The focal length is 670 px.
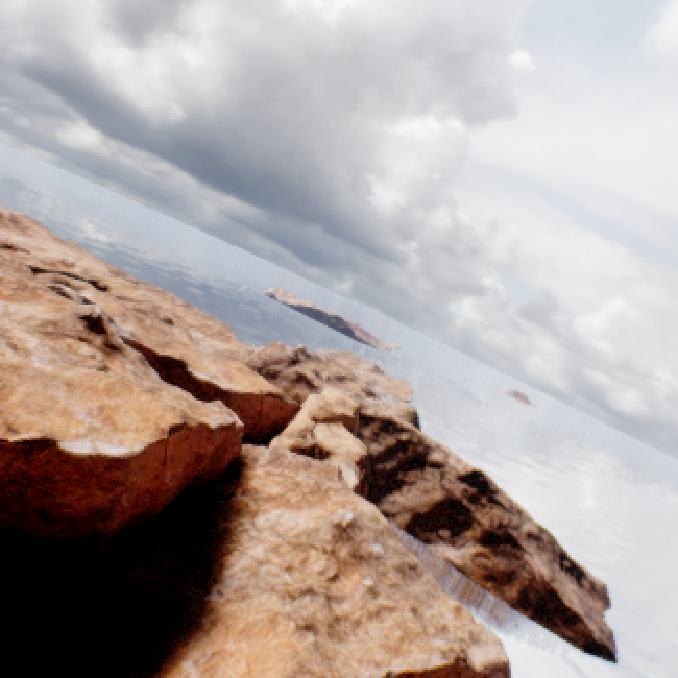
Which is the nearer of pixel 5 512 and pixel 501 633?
pixel 5 512

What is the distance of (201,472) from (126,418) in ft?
51.1

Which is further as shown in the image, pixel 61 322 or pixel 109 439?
pixel 61 322

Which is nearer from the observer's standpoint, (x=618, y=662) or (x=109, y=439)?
(x=109, y=439)

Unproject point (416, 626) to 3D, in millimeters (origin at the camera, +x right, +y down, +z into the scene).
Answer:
(4666, 17347, 43915)

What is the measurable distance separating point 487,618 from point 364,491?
1630 centimetres

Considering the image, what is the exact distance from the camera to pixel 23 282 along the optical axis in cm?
5904

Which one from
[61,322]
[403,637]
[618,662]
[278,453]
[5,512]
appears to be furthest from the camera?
[618,662]

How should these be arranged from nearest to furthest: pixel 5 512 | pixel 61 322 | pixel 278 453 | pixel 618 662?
pixel 5 512 → pixel 61 322 → pixel 278 453 → pixel 618 662

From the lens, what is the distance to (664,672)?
77368mm

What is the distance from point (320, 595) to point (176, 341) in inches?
1592

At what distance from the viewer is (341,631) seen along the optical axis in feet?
139

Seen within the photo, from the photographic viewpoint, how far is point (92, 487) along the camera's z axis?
36767 mm

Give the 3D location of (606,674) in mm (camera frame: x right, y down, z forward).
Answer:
(25481, 31579, 69469)

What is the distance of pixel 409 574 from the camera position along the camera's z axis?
4966 cm

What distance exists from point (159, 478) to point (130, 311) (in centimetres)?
3468

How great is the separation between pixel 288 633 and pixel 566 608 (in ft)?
147

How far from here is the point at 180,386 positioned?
6768 centimetres

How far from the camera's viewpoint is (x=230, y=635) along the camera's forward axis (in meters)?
38.6

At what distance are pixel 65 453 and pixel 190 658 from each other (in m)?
12.7

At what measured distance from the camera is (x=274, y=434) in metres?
75.3

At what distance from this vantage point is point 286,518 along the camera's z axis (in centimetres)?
5341

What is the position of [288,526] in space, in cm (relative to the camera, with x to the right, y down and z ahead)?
(-386, 1374, 5242)
